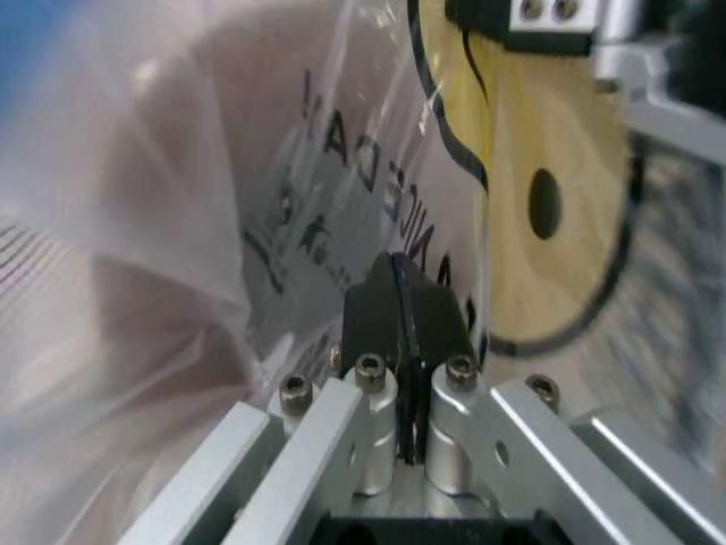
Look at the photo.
Q1. What's the camera's distance to pixel (x=318, y=451)?
[A] 12.2 centimetres
[B] 6.6 centimetres
[C] 22.6 centimetres
[D] 3.5 centimetres
A1. [B] 6.6 centimetres

Q2. Say the depth of pixel (x=488, y=424).
[A] 4.6 centimetres
[B] 2.7 centimetres
[C] 7.8 centimetres
A2. [C] 7.8 centimetres

Q3. Quick one: depth of pixel (x=243, y=428)?
[A] 4.2 centimetres
[B] 7.3 centimetres
A3. [B] 7.3 centimetres

